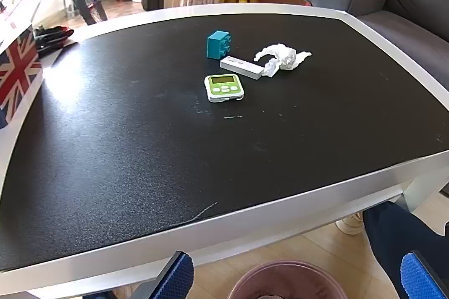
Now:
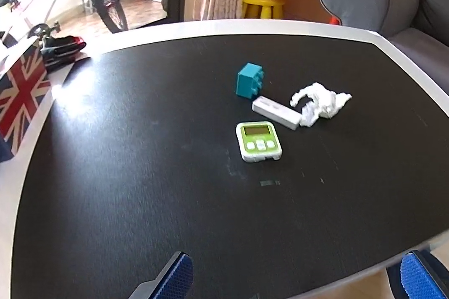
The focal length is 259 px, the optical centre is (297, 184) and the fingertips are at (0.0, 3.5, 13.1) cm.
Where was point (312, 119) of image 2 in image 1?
[274, 71]
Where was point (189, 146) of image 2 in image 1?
[163, 95]
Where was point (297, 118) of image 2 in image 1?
[259, 70]
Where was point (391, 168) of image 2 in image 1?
[349, 108]
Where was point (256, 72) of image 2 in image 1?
[224, 36]
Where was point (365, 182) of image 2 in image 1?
[322, 117]
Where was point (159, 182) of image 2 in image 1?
[135, 123]
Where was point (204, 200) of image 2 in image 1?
[174, 132]
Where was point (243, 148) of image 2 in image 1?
[209, 92]
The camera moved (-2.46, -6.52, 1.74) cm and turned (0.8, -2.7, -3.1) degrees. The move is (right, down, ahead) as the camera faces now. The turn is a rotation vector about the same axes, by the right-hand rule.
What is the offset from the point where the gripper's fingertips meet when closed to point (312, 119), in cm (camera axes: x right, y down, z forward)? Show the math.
In image 1: (274, 71)
Lens distortion: too large to triangulate
Depth ≈ 29.1 cm
Right of the camera ≈ 1.7 cm
Down from the camera ≈ -7.5 cm
From the fingertips = (right, down, depth) - fingertips = (1.7, -7.5, 29.1) - (0.0, 3.5, 13.1) = (1.7, -11.0, 16.0) cm
Is that point where the fingertips would close? no
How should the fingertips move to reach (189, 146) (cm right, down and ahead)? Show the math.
In image 1: (163, 95)
Lens distortion: too large to triangulate
Depth ≈ 23.8 cm
Right of the camera ≈ -10.7 cm
Down from the camera ≈ -3.8 cm
From the fingertips = (right, down, depth) - fingertips = (-10.7, -3.8, 23.8) - (0.0, 3.5, 13.1) = (-10.7, -7.3, 10.7) cm
Is that point where the fingertips would close? no
